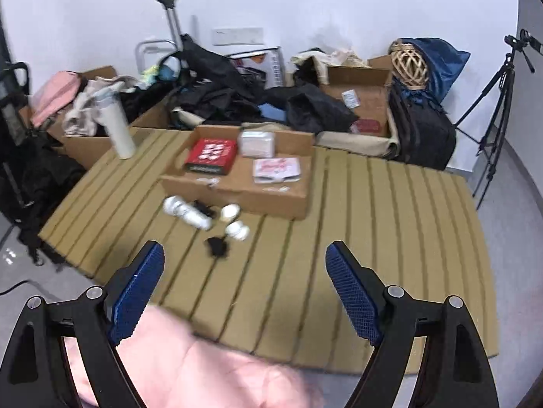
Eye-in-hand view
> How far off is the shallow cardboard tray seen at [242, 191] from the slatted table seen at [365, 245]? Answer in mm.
Looks like 261 millimetres.
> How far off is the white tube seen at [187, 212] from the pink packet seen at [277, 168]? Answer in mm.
Looks like 227 millimetres.
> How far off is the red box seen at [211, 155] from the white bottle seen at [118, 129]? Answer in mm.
Looks like 294 millimetres.
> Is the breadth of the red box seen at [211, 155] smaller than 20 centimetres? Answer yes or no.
yes
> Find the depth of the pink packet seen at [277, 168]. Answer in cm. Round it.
Somewhere near 55 centimetres.
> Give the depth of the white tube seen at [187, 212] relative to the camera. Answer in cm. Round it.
46 centimetres from the camera.
